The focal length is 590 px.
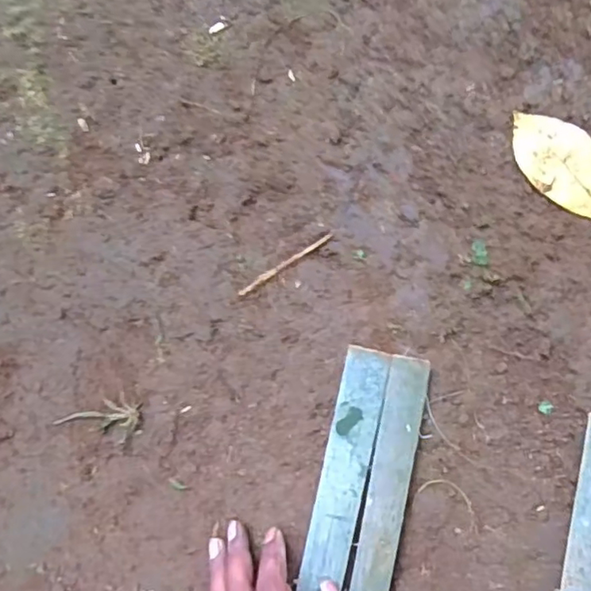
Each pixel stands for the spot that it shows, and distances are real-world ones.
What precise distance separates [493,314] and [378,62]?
215 mm

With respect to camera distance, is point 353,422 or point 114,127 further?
point 114,127

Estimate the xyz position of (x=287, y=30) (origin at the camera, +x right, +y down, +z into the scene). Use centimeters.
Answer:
(-0.6, -21.4, 47.6)

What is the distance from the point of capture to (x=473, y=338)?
0.44 m

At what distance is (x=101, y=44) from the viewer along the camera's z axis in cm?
50.2

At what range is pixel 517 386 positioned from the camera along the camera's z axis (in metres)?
0.43

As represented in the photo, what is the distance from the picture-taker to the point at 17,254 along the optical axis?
50.5cm

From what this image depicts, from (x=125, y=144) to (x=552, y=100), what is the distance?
1.113 feet

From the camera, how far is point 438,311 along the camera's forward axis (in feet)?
1.44

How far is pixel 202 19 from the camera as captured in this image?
48.9 centimetres

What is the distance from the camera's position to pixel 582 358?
1.370ft

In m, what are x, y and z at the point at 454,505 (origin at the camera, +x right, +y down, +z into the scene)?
(0.117, 0.154, 0.431)

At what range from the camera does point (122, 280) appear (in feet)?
1.59

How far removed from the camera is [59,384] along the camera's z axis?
0.50 m

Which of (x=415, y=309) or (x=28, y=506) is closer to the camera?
(x=415, y=309)

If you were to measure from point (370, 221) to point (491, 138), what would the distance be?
11.0 centimetres

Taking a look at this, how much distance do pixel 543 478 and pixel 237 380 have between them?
0.778ft

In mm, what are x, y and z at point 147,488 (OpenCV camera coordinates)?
(-118, 154, 478)

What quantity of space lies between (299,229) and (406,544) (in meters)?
0.25

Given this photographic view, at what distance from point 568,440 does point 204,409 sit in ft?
0.90
